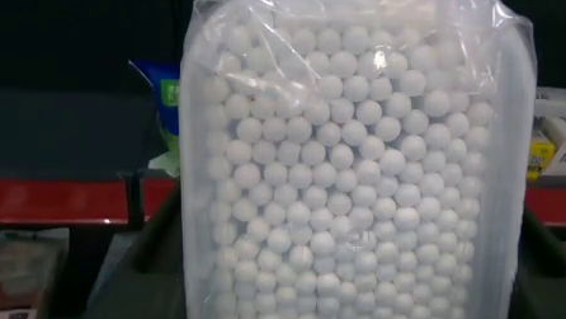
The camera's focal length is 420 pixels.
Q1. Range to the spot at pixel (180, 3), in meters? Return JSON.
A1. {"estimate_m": 0.592}

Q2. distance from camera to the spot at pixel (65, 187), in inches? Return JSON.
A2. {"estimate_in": 14.3}

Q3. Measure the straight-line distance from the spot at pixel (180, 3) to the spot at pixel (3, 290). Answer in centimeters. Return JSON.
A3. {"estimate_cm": 54.7}

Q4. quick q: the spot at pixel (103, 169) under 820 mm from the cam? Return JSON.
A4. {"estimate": true}

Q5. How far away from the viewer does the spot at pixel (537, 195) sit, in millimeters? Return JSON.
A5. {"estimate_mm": 412}

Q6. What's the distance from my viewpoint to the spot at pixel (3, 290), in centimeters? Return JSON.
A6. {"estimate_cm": 70.0}

